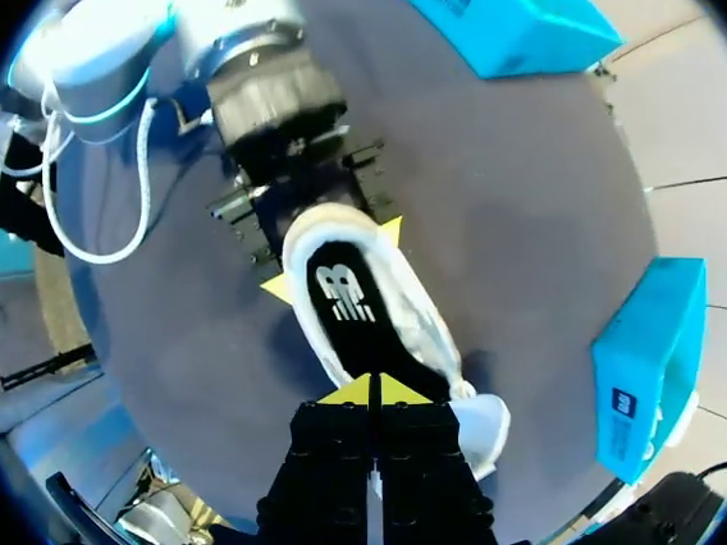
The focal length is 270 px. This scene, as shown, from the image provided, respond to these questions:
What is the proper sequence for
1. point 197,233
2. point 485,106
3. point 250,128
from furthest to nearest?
point 485,106 → point 197,233 → point 250,128

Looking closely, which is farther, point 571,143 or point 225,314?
point 571,143

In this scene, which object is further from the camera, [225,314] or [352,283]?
[225,314]

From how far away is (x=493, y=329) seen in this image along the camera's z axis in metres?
0.270

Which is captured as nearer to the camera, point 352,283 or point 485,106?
point 352,283

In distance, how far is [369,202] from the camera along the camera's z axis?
7.66 inches

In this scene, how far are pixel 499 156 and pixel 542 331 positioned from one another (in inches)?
8.65

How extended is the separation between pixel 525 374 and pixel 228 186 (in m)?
0.404

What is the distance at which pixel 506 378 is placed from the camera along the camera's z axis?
0.901ft

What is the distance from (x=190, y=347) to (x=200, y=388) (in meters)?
0.049

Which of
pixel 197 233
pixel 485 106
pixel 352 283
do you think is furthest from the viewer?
pixel 485 106

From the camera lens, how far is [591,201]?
281mm

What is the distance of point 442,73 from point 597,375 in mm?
496

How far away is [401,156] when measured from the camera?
254mm

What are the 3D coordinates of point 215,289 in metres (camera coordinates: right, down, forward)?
(-0.149, 0.017, 0.242)

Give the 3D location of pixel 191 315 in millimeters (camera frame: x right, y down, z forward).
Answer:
(-182, 44, 240)

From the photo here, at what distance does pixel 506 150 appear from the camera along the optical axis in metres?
0.264

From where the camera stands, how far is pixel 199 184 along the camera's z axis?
23.6cm

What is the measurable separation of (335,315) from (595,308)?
0.373 meters

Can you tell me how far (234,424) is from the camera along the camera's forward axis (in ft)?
0.815

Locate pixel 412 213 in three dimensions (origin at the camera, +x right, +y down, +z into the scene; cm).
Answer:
(4.8, -5.8, 25.7)

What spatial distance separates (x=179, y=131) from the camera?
0.751 feet
